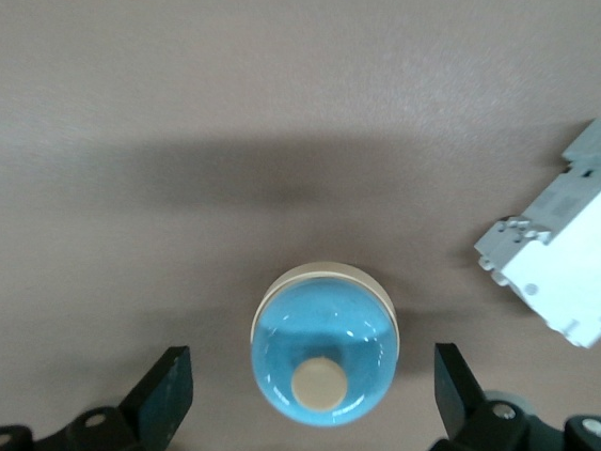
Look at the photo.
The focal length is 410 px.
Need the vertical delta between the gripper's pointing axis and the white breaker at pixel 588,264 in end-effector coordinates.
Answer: Up 4.1 cm
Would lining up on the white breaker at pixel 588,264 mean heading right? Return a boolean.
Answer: True
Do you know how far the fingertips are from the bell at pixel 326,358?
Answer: 2.0 cm
